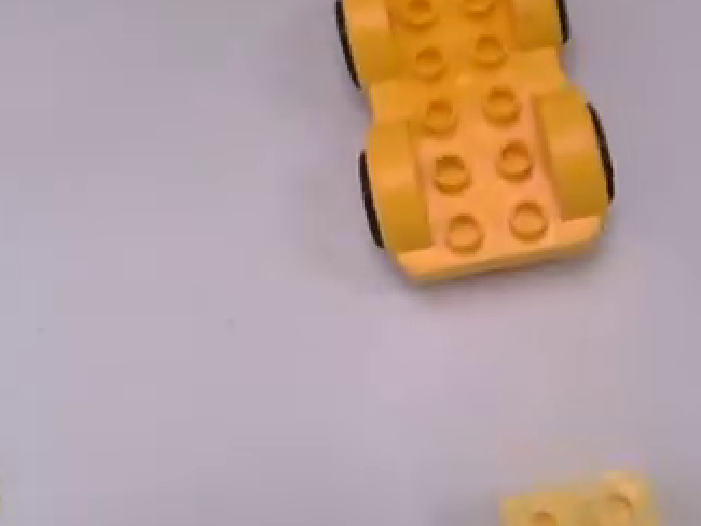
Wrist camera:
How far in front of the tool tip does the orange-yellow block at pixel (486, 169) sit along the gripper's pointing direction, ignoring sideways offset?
11.8 centimetres forward.
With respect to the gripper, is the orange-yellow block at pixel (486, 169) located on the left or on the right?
I'd say right.
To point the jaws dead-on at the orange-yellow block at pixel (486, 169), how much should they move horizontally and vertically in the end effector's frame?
The gripper should go 2.5 centimetres right and 2.4 centimetres down.
